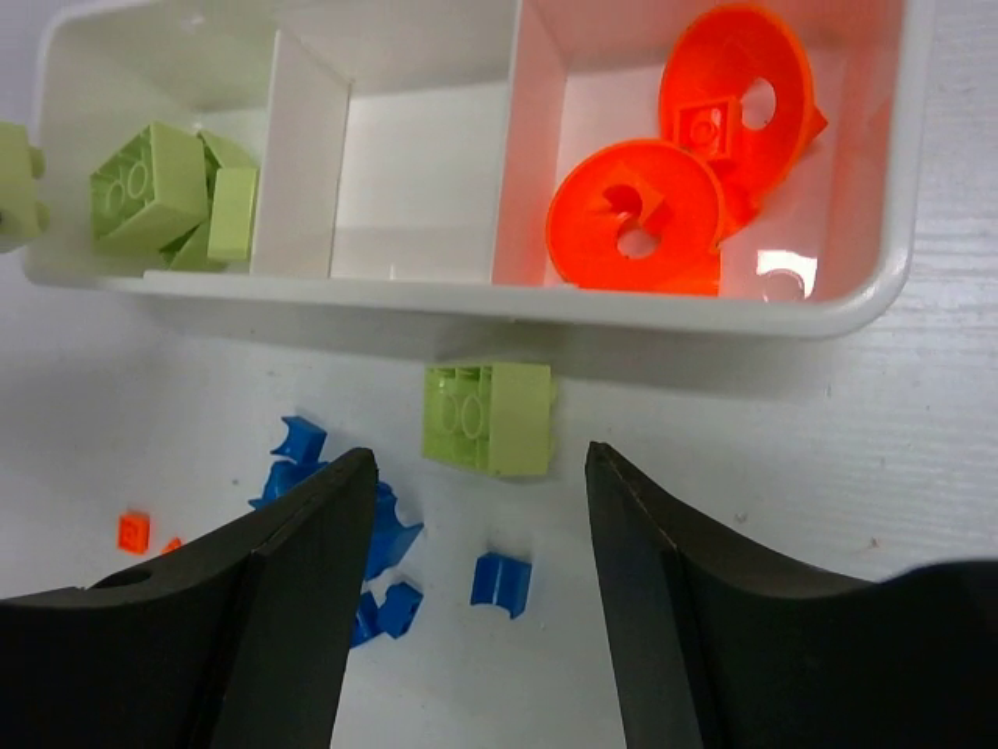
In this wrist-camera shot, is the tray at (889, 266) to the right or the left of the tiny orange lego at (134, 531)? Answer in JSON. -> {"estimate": "right"}
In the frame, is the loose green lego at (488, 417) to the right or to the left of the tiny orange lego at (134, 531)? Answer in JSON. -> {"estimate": "right"}
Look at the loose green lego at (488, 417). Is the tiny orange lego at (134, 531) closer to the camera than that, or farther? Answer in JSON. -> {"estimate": "farther"}
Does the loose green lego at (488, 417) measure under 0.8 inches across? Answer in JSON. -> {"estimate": false}
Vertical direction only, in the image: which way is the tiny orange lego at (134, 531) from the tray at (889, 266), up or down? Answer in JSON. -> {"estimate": "down"}
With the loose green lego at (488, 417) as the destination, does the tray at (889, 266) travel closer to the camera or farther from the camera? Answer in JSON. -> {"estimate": "farther"}
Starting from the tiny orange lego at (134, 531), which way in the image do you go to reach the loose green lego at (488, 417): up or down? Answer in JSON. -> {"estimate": "up"}
